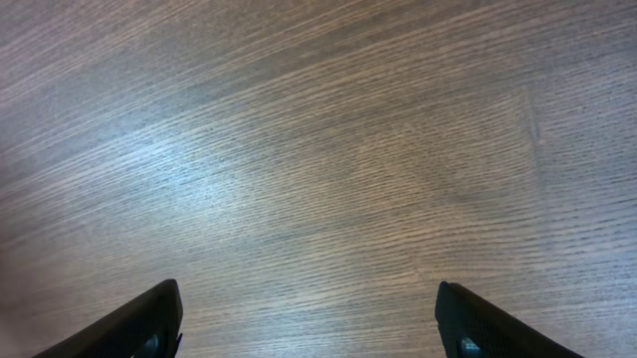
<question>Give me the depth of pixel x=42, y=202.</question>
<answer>About 25.4 cm.</answer>
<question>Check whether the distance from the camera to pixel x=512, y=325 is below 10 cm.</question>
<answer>Yes.</answer>
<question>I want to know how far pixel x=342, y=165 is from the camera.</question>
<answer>About 19.8 cm.</answer>
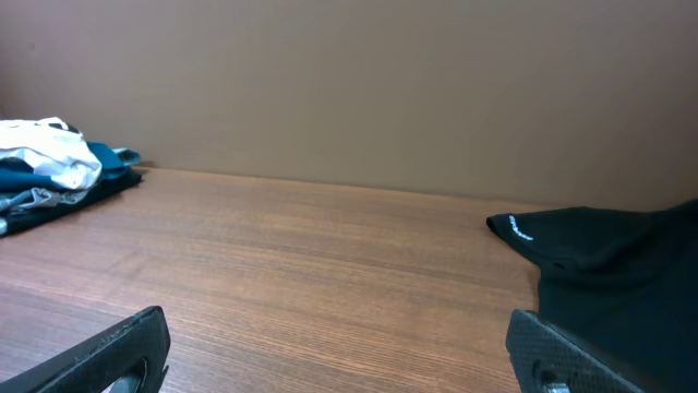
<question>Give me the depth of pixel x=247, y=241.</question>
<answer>About 49.1 cm.</answer>
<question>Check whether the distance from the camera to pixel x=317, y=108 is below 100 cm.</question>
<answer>Yes.</answer>
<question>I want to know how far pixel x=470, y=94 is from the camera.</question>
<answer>About 53.7 cm.</answer>
